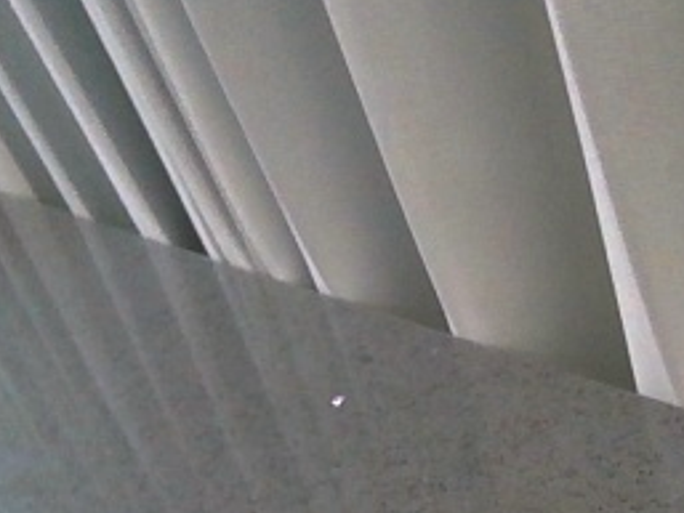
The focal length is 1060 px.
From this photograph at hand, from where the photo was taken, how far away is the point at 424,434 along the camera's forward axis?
1.686 feet

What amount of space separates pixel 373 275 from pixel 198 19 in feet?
0.57

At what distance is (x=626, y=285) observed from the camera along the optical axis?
440 mm

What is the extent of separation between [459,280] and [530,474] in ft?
0.43

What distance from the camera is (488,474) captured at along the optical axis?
1.524 feet

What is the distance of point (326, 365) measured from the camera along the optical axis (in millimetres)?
622

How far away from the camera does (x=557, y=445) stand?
0.47 metres

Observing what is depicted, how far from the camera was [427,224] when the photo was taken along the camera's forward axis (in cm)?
54.6

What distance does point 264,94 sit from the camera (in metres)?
0.63

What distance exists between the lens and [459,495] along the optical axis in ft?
1.51

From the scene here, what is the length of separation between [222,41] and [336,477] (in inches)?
10.03

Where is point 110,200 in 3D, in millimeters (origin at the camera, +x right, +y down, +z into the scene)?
(-207, -47, 1044)

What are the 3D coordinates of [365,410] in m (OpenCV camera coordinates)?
(0.013, 0.081, 0.556)

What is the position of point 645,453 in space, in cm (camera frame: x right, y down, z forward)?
(13.0, 8.4, 43.8)

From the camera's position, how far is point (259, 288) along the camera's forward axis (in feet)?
2.53
